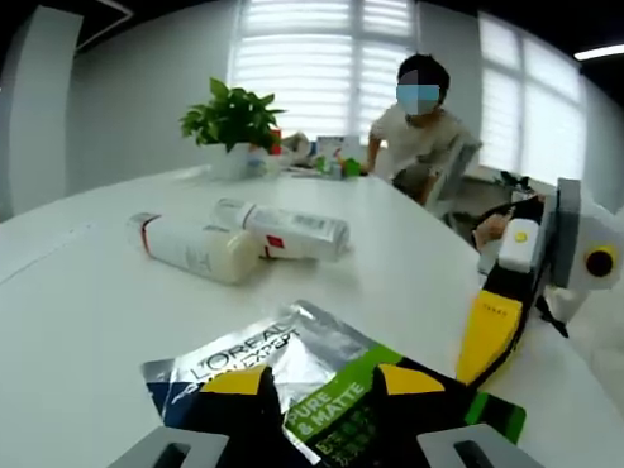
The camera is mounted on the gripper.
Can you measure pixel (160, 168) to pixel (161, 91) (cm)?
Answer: 80cm
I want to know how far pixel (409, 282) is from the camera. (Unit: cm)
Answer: 23cm
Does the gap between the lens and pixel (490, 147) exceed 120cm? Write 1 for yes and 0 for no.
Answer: 1
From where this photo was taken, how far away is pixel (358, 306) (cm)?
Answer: 19cm
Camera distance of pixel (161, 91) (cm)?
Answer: 208cm
